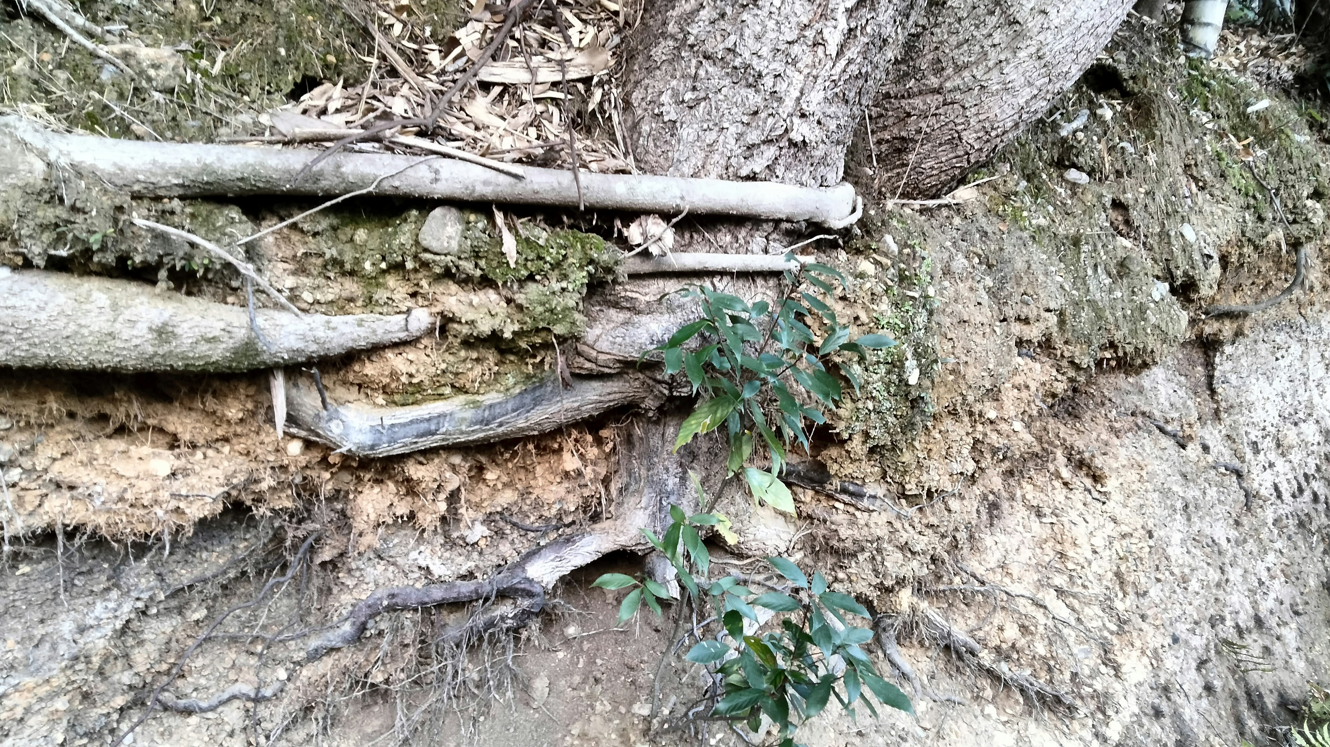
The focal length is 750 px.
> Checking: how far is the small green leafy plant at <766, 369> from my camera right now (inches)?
37 inches
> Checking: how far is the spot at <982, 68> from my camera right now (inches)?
50 inches
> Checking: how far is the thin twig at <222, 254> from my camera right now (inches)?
33 inches
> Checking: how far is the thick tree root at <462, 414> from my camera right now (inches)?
41 inches
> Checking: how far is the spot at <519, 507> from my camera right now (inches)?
47 inches
